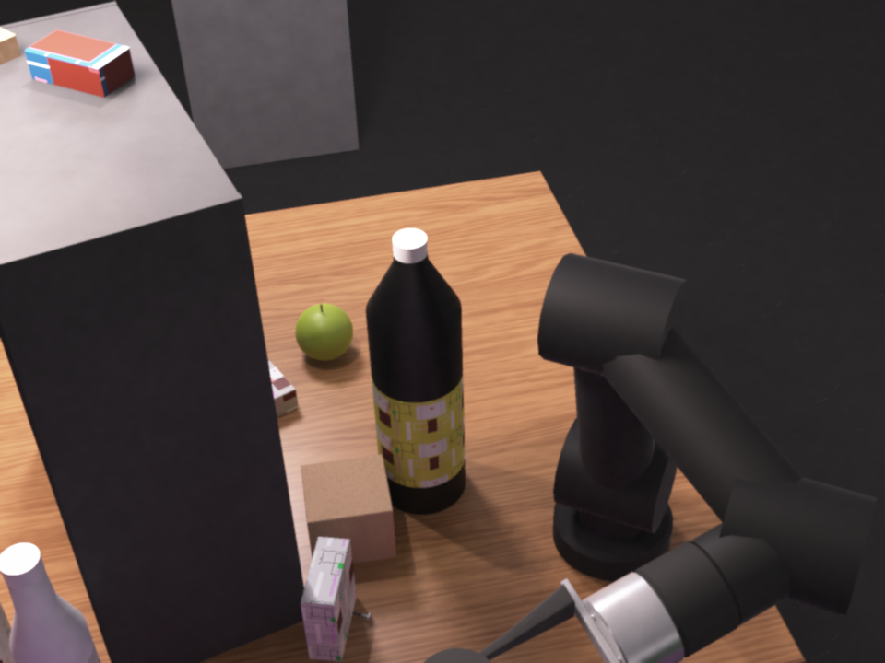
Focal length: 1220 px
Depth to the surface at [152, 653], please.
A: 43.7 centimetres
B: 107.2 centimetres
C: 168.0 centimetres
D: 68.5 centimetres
B: 107.2 centimetres
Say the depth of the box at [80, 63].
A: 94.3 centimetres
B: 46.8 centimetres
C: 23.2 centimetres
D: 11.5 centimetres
A: 94.3 centimetres
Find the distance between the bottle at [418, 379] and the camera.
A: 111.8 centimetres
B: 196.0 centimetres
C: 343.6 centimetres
A: 111.8 centimetres
